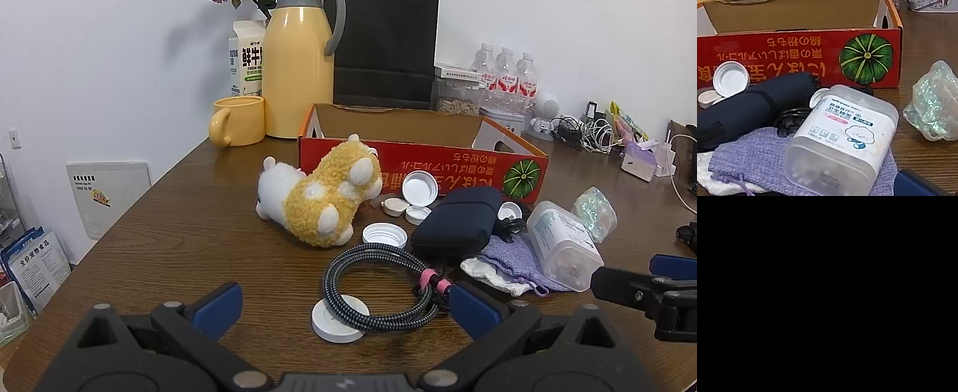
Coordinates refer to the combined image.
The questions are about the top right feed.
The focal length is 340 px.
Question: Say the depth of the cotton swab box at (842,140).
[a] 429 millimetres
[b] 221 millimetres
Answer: [b]

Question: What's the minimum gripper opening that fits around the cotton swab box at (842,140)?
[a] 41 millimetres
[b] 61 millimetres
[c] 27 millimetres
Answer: [b]

